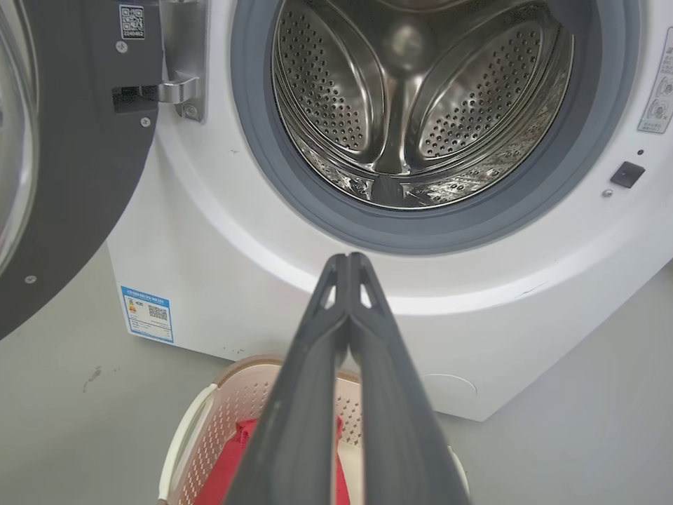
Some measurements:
(1) Say which is more distant from the camera: the drum @ (413, 98) or the spot at pixel (218, 416).
Solution: the drum @ (413, 98)
(2) State how much farther from the camera the spot at pixel (63, 416) is than the spot at pixel (505, 215). Measure in mm.
Solution: 133 mm
(3) Which is at a greater distance from the camera, the spot at pixel (468, 104) or the spot at pixel (109, 393)?
Solution: the spot at pixel (468, 104)
(4) Is the spot at pixel (186, 404) less than 200 mm from the camera? Write 1 for yes and 0 for no.
Solution: 0
(5) Compute the norm of the vector from the spot at pixel (505, 215) to the drum @ (413, 98). Measure in mm.
Solution: 407 mm
(6) i need the depth for the spot at pixel (582, 459)
Measure in mm.
Solution: 596 mm
